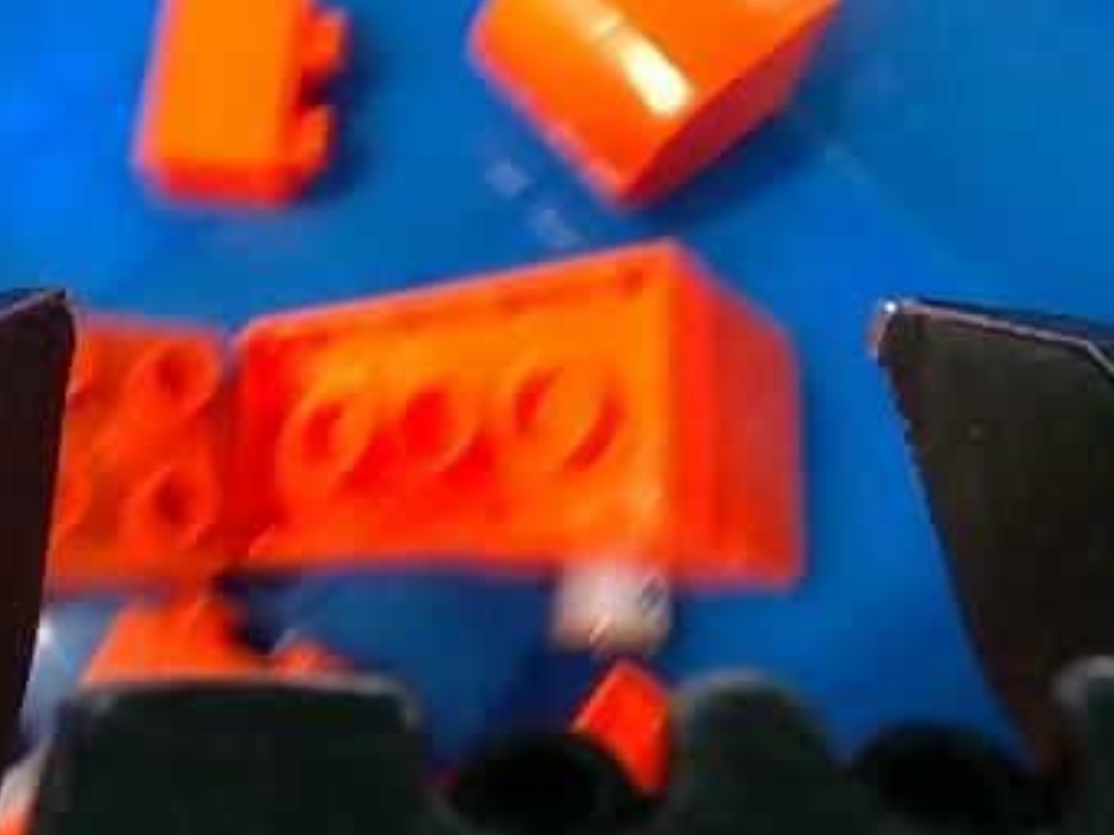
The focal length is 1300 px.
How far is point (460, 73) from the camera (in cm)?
18.4
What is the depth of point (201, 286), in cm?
17.4
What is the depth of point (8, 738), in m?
0.081
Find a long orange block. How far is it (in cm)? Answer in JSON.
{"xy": [578, 410], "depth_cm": 13.4}
